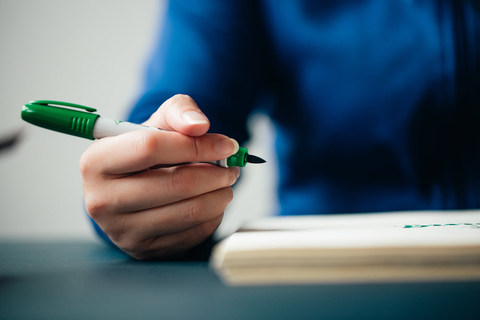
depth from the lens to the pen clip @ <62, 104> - 227 millimeters
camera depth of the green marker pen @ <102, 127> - 221 millimeters
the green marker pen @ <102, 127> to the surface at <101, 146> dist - 14 millimeters
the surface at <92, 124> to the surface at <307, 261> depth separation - 68 millimeters
